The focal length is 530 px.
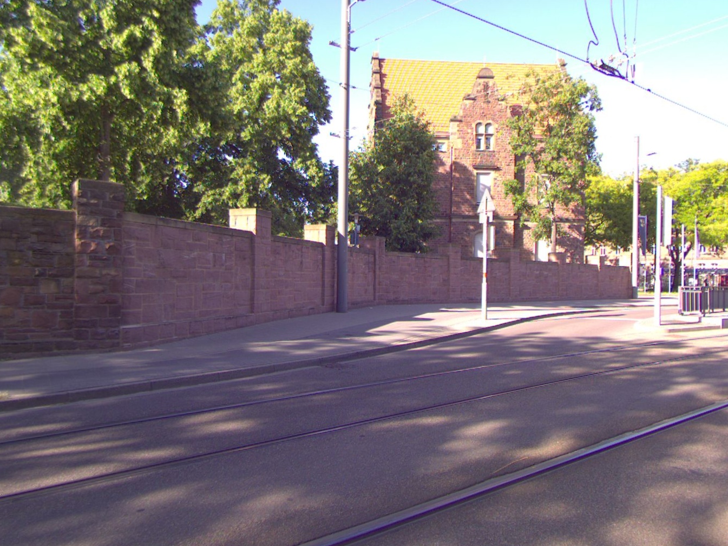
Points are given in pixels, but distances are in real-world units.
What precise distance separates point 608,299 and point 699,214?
3035 centimetres

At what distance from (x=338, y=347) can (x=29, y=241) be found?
212 inches

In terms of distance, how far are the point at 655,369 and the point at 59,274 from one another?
9.81 meters

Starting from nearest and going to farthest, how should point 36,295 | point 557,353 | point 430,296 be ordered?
1. point 36,295
2. point 557,353
3. point 430,296

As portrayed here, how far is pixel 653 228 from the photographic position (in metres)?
16.2

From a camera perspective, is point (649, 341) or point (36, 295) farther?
point (649, 341)

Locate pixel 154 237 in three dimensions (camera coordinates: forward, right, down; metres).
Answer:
(9.78, -3.90, -0.64)

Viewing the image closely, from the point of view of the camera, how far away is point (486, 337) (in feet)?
40.9

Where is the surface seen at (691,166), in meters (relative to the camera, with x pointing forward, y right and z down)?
(53.03, 31.89, -9.98)

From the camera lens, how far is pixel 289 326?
1235 centimetres

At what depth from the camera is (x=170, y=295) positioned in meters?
10.2

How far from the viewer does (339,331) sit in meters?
11.7

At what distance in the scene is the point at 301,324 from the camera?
12.5m

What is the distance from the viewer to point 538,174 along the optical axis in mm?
39640

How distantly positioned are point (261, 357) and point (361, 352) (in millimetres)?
2185

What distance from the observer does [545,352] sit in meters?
10.6

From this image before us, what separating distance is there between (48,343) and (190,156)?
3161 cm

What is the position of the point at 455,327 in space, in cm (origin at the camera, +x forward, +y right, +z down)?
(1351, 229, 132)

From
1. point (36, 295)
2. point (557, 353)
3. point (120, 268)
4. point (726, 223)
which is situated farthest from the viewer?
point (726, 223)

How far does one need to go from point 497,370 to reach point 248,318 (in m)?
6.37

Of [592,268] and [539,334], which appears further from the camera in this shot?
[592,268]

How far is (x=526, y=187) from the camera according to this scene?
44.9m

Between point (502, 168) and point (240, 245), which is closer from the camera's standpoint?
point (240, 245)
